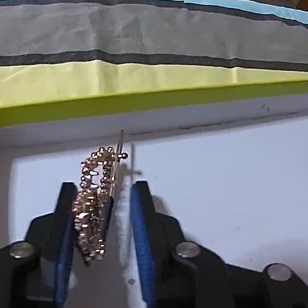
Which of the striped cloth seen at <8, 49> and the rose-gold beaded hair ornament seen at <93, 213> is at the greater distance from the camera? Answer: the striped cloth
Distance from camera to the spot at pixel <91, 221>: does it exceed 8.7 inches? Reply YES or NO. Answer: NO
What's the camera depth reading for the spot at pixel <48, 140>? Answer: about 5.1 inches
